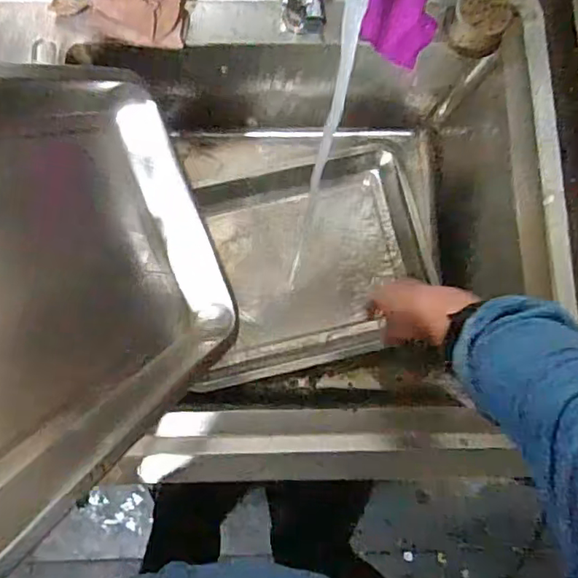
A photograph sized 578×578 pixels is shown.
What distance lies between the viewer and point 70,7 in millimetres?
610

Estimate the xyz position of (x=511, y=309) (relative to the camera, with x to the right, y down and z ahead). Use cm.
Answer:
(17.6, 1.6, 46.7)

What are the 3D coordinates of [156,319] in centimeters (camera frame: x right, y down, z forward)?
(-13.9, 3.2, 58.2)

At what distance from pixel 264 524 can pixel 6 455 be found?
973 millimetres

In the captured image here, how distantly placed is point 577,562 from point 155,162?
0.48 m

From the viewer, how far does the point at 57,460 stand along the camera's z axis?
39.1 cm

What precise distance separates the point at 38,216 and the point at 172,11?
27.6 cm

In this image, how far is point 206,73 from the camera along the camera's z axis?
2.633ft

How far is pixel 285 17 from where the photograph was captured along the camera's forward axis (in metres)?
0.64

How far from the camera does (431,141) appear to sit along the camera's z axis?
88.2 centimetres

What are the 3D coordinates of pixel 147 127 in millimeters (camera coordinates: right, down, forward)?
(-146, -165, 566)

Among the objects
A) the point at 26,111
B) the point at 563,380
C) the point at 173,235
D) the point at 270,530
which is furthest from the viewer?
the point at 270,530

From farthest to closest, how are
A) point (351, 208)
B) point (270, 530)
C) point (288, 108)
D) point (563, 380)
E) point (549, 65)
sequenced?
point (270, 530), point (351, 208), point (288, 108), point (549, 65), point (563, 380)

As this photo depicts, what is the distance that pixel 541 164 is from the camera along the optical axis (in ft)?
2.15

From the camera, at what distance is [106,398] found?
44.5cm

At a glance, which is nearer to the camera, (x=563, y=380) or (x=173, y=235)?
(x=563, y=380)

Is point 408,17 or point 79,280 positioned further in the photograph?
point 408,17

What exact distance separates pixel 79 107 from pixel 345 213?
0.46 metres

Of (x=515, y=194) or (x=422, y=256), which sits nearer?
(x=515, y=194)

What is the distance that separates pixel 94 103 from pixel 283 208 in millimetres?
371

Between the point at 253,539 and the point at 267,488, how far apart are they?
0.349 feet

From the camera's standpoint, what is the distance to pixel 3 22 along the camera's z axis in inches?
23.84

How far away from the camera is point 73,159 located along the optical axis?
534 mm
